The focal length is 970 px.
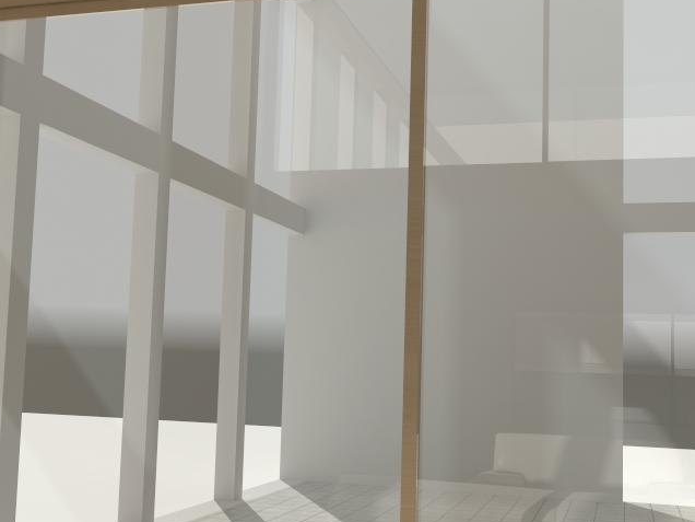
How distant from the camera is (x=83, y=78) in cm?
366

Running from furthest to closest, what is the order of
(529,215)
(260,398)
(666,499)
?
(260,398) → (529,215) → (666,499)

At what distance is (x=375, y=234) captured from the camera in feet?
10.8

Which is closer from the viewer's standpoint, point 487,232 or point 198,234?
point 487,232

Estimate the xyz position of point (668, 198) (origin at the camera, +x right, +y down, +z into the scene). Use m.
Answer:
(0.99, -0.19, 3.02)

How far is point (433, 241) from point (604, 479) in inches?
36.0

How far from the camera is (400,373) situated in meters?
3.21

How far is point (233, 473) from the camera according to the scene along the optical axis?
3330mm

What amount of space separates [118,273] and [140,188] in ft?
1.05

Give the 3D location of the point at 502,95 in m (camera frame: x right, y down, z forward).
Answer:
(0.51, -0.54, 3.19)

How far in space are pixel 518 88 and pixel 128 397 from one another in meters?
1.74

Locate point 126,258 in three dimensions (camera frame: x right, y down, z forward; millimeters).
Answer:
(-812, -8, 3531)

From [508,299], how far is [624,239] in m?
0.40

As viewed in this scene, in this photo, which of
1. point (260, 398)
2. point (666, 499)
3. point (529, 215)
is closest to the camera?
point (666, 499)

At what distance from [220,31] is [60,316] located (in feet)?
3.97

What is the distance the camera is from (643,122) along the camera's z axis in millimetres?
3062

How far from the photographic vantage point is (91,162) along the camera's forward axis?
3614 mm

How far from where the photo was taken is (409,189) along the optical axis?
3.24m

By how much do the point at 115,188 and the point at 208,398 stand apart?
2.82ft

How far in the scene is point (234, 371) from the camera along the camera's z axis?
3.37 m

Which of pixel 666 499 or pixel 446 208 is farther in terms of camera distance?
pixel 446 208

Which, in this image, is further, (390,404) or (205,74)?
(205,74)

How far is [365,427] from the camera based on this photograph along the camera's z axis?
3.22m
